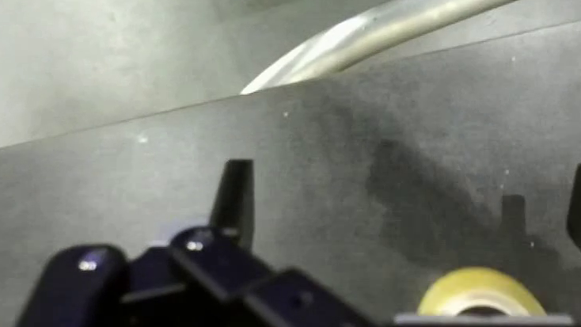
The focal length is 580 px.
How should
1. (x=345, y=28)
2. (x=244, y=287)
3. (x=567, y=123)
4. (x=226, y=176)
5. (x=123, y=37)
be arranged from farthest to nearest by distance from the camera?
(x=123, y=37), (x=345, y=28), (x=567, y=123), (x=226, y=176), (x=244, y=287)

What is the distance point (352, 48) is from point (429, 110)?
99 mm

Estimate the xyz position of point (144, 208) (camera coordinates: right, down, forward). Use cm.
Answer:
(-6.0, 1.8, 24.1)

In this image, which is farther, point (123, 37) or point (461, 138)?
point (123, 37)

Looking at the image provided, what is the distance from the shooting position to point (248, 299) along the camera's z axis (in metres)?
0.091

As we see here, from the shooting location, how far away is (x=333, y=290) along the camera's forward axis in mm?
225

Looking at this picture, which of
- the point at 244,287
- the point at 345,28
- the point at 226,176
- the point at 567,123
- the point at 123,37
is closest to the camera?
the point at 244,287

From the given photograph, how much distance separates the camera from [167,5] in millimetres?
1170

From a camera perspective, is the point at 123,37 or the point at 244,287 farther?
the point at 123,37

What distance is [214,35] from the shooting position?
1147mm

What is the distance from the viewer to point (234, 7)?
3.728 ft

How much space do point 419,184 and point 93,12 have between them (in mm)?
1144

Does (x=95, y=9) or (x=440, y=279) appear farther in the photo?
(x=95, y=9)

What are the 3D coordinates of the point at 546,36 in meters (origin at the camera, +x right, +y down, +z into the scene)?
(0.092, -0.046, 0.203)

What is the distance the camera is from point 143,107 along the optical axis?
3.881 ft

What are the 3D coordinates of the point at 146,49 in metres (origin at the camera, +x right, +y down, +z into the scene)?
(-0.295, -0.234, 1.182)

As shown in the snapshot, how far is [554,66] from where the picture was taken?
0.665 feet

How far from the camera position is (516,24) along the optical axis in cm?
100.0

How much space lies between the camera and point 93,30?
1210 millimetres

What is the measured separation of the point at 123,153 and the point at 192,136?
0.103ft

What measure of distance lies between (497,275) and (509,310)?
0.012m

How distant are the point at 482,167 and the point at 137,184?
137mm
